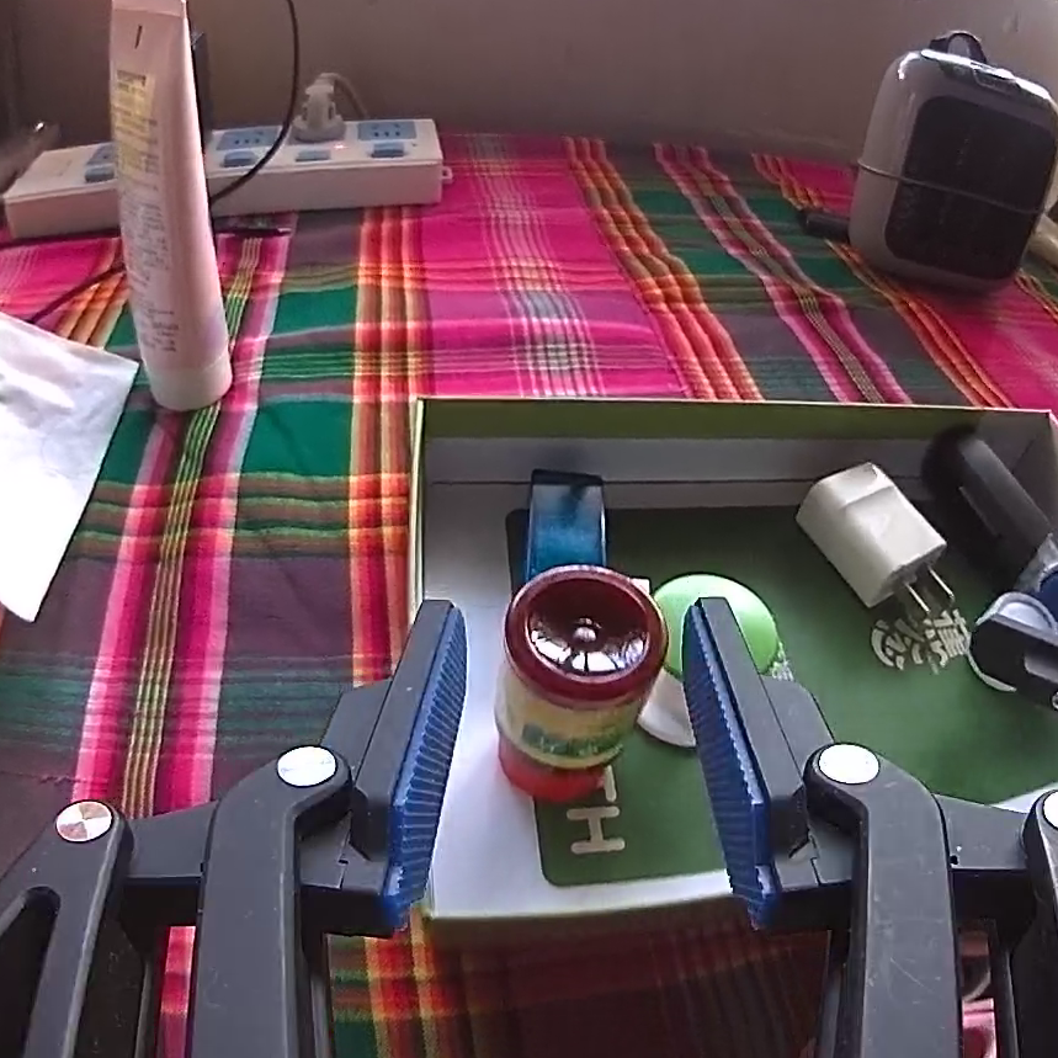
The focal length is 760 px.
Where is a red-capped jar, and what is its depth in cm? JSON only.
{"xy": [580, 629], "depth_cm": 13.6}
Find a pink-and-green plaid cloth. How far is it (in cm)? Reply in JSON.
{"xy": [553, 285], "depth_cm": 34.8}
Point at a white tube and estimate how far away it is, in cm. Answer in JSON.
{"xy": [155, 129], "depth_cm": 18.7}
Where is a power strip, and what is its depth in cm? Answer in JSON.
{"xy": [382, 163], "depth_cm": 37.9}
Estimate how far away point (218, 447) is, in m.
0.239
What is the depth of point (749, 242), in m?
0.417
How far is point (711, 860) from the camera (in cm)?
15.8
